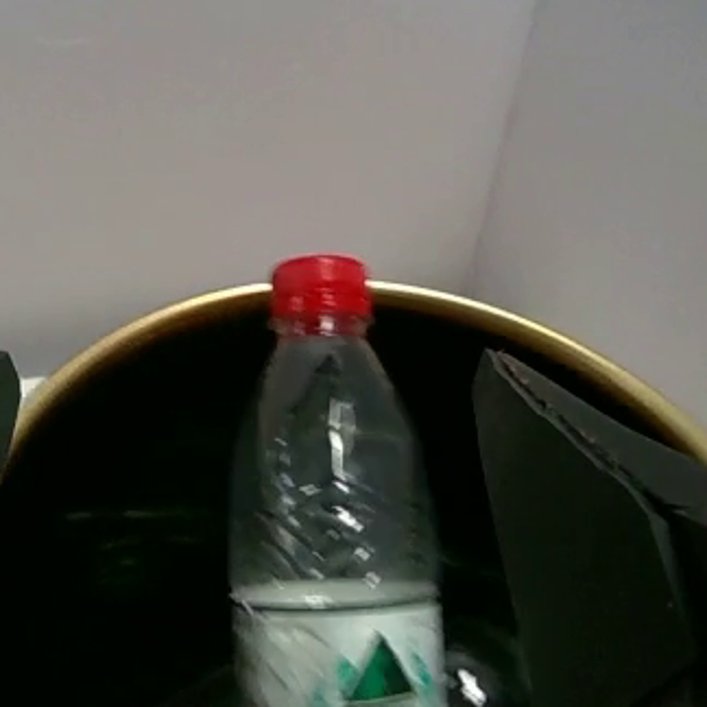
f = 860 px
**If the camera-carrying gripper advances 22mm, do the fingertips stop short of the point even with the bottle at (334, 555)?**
no

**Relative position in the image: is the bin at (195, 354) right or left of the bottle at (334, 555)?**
left

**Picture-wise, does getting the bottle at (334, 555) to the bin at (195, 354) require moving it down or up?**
up

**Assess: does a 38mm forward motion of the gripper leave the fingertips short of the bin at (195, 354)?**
yes

